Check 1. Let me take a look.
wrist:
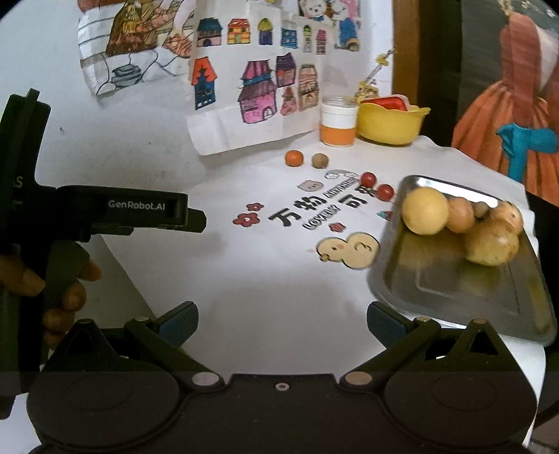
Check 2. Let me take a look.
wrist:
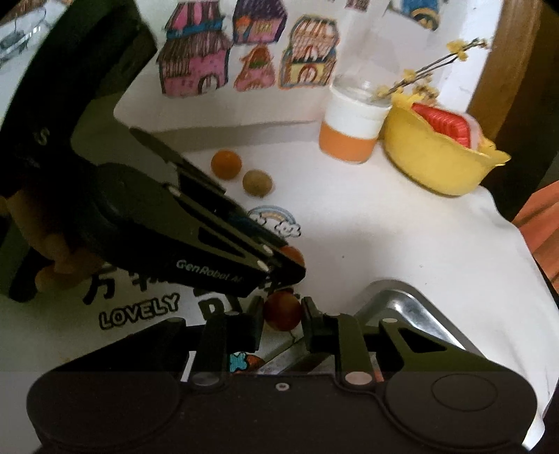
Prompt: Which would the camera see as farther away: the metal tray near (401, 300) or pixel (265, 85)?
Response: Pixel (265, 85).

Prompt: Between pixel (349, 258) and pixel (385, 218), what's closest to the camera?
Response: Pixel (349, 258).

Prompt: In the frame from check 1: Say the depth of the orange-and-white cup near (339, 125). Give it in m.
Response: Around 0.505 m.

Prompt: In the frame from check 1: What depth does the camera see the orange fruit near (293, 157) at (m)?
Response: Around 0.435 m.

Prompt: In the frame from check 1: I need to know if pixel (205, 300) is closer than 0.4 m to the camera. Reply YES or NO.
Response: YES.

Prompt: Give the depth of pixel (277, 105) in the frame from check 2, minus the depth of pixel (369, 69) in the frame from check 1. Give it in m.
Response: -0.314 m.

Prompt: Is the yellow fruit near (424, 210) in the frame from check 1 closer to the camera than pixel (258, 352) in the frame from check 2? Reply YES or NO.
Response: NO.

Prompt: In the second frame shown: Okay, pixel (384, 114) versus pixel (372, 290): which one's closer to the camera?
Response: Pixel (372, 290).

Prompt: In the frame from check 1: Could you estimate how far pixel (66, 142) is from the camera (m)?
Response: Around 0.218 m.

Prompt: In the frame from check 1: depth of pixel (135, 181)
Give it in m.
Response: Around 0.316 m.

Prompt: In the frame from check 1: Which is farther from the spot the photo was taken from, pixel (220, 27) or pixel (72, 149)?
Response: Pixel (220, 27).

